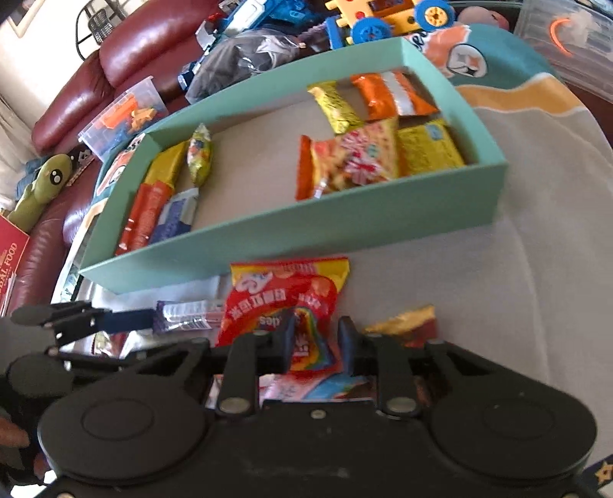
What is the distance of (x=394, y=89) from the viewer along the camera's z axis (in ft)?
0.79

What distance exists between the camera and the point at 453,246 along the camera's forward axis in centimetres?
17.4

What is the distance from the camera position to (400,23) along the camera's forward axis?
0.35 meters

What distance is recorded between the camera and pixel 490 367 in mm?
66

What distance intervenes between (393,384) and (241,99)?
0.36m

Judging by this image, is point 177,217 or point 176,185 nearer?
point 177,217

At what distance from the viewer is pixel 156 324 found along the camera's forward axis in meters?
0.21

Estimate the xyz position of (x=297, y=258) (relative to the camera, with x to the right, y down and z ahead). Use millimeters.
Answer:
(-14, 3, 203)

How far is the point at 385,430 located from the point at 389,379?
0.062ft

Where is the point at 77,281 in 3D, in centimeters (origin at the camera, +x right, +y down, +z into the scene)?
(-35.6, 4.1, 31.0)

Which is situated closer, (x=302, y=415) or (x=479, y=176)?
(x=302, y=415)

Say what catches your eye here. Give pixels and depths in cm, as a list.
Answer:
- gold-brown pack (406, 325): 14.4 cm
- teal cardboard box (290, 234): 17.8 cm
- sofa (126, 46): 74.9 cm

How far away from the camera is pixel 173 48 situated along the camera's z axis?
771 mm

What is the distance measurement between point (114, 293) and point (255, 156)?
227mm

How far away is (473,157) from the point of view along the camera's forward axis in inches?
6.80

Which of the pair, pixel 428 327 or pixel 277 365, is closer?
pixel 277 365

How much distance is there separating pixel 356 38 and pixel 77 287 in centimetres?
59.3

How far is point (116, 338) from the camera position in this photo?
0.22 m
